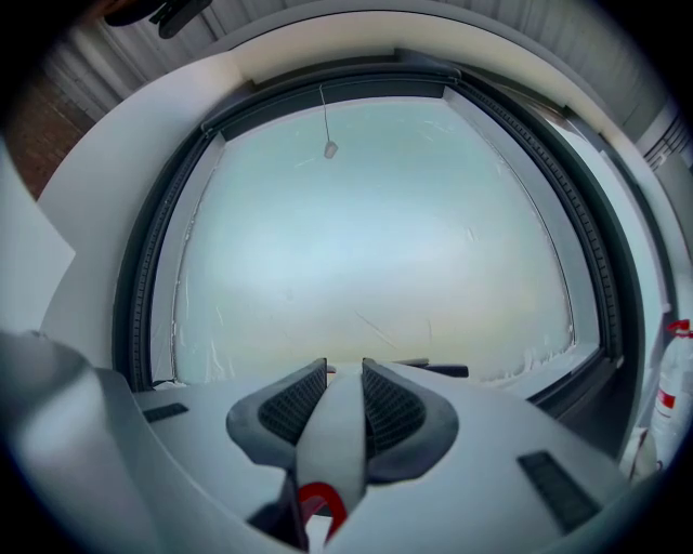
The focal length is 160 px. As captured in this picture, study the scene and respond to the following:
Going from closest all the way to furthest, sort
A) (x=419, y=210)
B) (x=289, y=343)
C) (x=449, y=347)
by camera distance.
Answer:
(x=449, y=347) → (x=289, y=343) → (x=419, y=210)

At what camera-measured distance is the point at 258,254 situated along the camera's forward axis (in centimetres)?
24.7

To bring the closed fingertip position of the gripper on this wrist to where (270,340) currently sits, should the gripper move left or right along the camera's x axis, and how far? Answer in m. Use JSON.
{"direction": "left", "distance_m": 0.099}

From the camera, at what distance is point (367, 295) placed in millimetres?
203

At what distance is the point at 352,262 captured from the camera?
21.8 centimetres

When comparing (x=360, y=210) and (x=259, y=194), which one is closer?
(x=360, y=210)

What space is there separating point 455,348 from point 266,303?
26.0 cm

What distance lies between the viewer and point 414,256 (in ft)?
0.680

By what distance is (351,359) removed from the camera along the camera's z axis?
184 millimetres

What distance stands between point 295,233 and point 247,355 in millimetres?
200

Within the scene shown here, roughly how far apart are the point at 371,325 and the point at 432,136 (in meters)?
0.415

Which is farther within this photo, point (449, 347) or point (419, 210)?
point (419, 210)

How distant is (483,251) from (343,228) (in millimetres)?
210

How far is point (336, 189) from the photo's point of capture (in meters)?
0.257

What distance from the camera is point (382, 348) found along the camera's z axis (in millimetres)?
183

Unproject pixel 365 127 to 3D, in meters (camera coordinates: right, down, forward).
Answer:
(0.045, -0.360, 0.303)

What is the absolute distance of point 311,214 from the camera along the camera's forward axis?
250mm

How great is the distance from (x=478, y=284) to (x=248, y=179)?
489mm

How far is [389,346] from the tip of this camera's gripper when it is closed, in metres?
0.100

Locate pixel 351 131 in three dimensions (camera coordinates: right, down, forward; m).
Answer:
(0.012, -0.343, 0.304)

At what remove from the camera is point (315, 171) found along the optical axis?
0.278 metres

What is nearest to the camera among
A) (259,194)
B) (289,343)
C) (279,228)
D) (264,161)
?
(289,343)

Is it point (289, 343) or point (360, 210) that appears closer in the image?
point (289, 343)

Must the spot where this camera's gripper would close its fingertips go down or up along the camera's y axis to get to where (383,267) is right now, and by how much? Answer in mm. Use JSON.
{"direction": "up", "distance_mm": 67}

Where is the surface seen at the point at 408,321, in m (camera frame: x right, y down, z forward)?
(0.076, 0.053, 0.187)

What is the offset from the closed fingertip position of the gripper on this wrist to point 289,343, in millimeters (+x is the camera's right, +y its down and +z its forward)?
(-68, 34, 95)

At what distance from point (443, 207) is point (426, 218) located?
4.0cm
